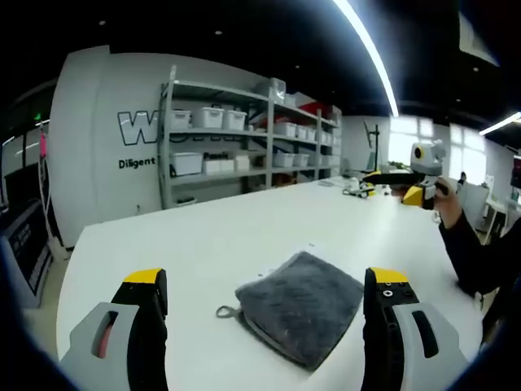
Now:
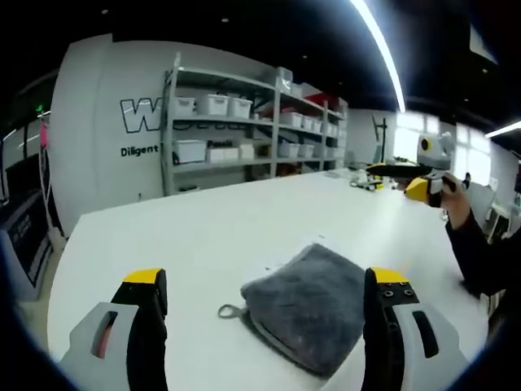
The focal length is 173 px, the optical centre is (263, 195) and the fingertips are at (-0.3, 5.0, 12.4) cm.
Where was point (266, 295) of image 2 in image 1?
[257, 297]
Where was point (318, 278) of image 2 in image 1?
[304, 281]
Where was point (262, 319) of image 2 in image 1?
[254, 318]
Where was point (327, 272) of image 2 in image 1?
[313, 276]
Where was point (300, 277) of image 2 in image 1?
[287, 281]
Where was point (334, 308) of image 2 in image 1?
[316, 307]
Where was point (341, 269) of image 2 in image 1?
[326, 273]
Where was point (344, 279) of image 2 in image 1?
[329, 283]
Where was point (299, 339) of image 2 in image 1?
[284, 333]
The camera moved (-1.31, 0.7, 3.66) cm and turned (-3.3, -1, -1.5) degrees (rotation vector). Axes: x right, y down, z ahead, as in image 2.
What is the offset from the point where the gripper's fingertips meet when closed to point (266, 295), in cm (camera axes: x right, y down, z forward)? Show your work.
Same point in image 1: (257, 297)
Lens distortion: too large to triangulate
Depth ≈ 19.8 cm
Right of the camera ≈ 0.4 cm
Down from the camera ≈ 13.0 cm
Offset = (right, down, depth) − fingertips = (0.4, 13.0, 19.8) − (-0.3, 5.0, 12.4) = (0.7, 8.0, 7.4) cm
If I closed now, would that point be between the fingertips? no
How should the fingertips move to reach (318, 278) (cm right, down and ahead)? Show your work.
Same point in image 1: (304, 281)
Lens distortion: too large to triangulate
Depth ≈ 22.8 cm
Right of the camera ≈ 8.2 cm
Down from the camera ≈ 12.3 cm
Offset = (right, down, depth) − fingertips = (8.2, 12.3, 22.8) − (-0.3, 5.0, 12.4) = (8.5, 7.3, 10.4) cm
If I closed now, would that point be between the fingertips? no
